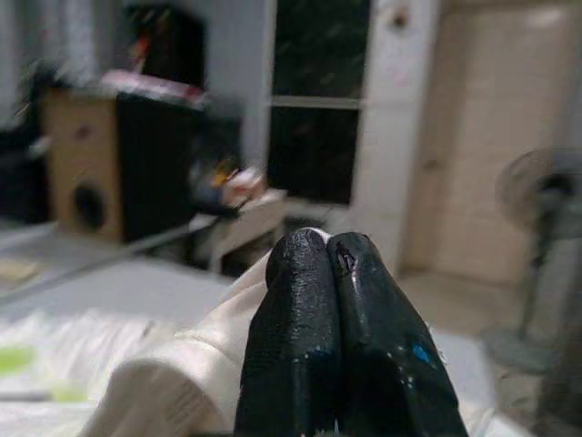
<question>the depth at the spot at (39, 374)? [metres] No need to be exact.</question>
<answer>~0.37 metres.</answer>
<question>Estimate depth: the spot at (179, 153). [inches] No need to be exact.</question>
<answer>~35 inches.</answer>
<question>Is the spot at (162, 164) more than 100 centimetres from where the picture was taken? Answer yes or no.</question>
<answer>No.</answer>
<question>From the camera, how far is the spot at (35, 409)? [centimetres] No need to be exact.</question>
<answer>~33 centimetres.</answer>
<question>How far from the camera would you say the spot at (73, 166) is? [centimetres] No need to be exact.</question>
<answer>~80 centimetres.</answer>
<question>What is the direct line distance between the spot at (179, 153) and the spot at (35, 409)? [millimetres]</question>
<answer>~658 millimetres.</answer>
